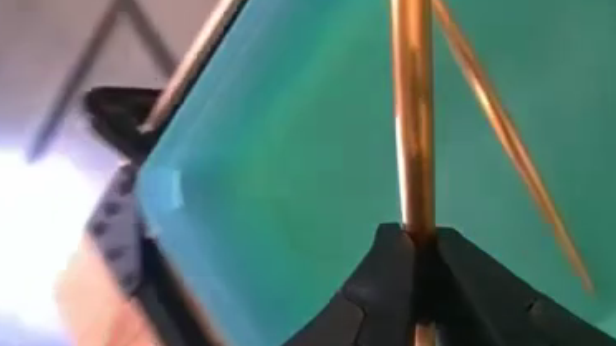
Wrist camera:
Relative to the camera, pixel [2, 221] sits at a depth of two hundred thirty-seven centimetres.
The Euclidean distance from pixel [118, 5] to pixel [582, 27] measures one hundred eighty-two centimetres.
The camera sees pixel [93, 249] at a depth of thirty-nine centimetres.
The depth at pixel [582, 27] is nineteen centimetres.
Pixel [2, 221] lies at a distance from pixel [93, 249] of about two hundred twenty-seven centimetres.
Checking pixel [118, 5] against pixel [37, 267], the one with less depth is pixel [118, 5].
